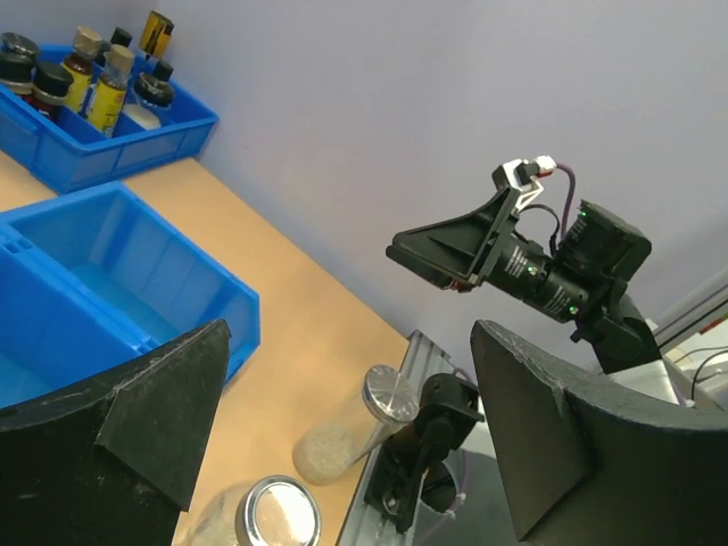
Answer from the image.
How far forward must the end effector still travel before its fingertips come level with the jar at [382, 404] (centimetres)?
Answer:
Approx. 9.8 centimetres
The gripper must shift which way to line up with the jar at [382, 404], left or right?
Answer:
Right
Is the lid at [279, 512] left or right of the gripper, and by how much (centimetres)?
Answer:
Left 6.3 centimetres
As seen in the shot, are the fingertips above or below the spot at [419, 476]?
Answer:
Above
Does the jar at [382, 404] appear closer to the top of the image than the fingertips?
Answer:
No
